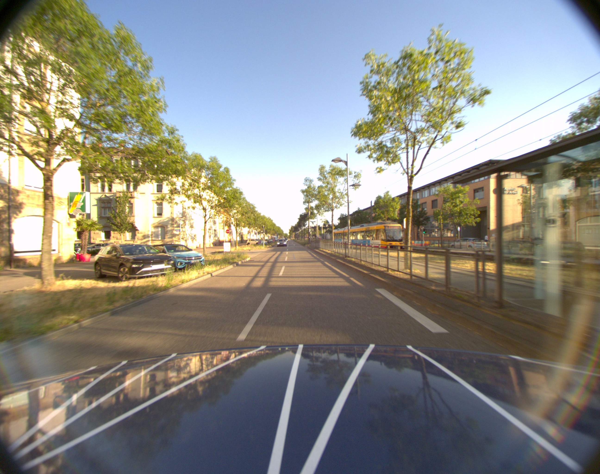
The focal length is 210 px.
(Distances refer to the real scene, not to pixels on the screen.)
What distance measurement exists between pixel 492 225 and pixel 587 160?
138 ft

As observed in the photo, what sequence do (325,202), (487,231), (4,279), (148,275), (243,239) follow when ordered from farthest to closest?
(243,239) → (487,231) → (325,202) → (4,279) → (148,275)

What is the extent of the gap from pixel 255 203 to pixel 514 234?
46.6 metres

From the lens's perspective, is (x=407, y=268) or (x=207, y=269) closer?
(x=407, y=268)

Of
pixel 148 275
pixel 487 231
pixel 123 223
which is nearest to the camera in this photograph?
pixel 148 275

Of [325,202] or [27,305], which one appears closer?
[27,305]

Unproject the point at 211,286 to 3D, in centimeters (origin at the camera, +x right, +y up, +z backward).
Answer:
(-332, -175, -782)

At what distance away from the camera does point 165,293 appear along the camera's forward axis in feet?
21.2

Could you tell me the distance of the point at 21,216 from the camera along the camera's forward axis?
12972mm

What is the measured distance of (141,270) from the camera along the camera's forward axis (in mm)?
8512

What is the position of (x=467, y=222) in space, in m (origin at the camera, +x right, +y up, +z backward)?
(26.95, 2.73, -34.12)

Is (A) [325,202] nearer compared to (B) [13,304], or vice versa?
(B) [13,304]

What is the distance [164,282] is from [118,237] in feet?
109

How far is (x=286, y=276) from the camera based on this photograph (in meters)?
9.25

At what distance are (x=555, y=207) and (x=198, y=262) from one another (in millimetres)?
12348

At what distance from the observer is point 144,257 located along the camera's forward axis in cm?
926

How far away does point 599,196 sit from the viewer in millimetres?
37887

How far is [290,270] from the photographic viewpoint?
35.2 feet

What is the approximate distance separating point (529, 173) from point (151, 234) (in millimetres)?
39031

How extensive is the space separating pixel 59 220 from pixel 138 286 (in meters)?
14.2

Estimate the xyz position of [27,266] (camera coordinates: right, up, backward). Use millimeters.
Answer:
(-17219, -1687, -13274)

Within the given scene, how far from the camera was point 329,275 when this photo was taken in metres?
9.06

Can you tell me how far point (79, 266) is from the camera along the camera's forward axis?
15.0m
